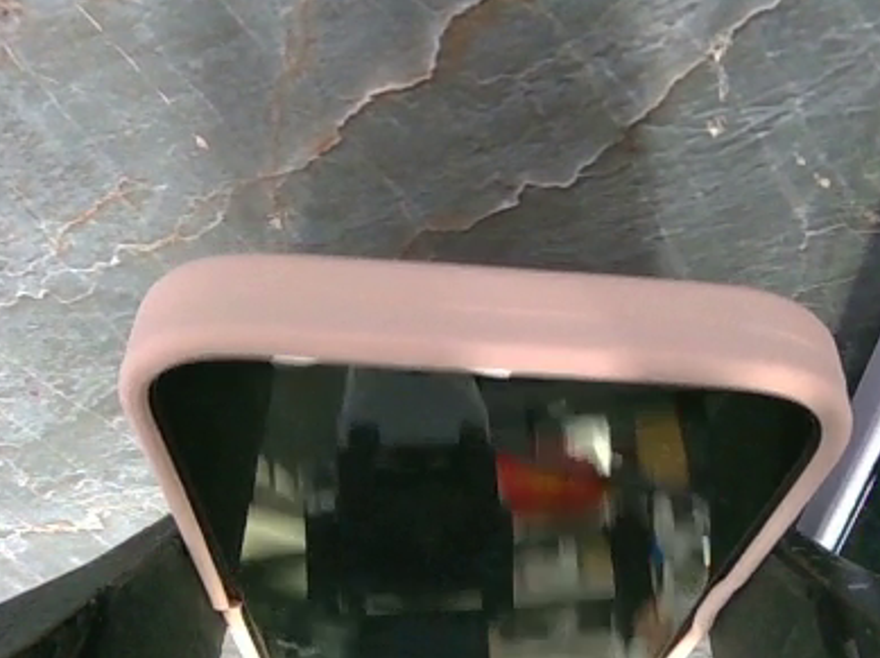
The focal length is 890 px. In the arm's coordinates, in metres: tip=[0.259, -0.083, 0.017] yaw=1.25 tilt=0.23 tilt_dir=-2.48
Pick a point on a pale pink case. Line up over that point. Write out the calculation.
Pale pink case: at (322, 310)
Going straight down, the gripper lands at: (468, 506)
Error right in the picture ≈ -0.006 m
Error up in the picture ≈ 0.068 m
Picture right, in the arm's axes = (cos(yaw), sin(yaw)) = (cos(1.25), sin(1.25)) = (0.315, 0.949)
Picture up, in the arm's axes = (-sin(yaw), cos(yaw)) = (-0.949, 0.315)
Move = error right × picture right + error up × picture up = -0.006 × (0.315, 0.949) + 0.068 × (-0.949, 0.315) = (-0.066, 0.016) m
Goal = tip + move = (0.259, -0.083) + (-0.066, 0.016) = (0.193, -0.067) m
Distance to move = √((-0.066)² + 0.016²) = 0.068 m
Already lined up (within 0.02 m)? 0.068 ≥ 0.02, so no
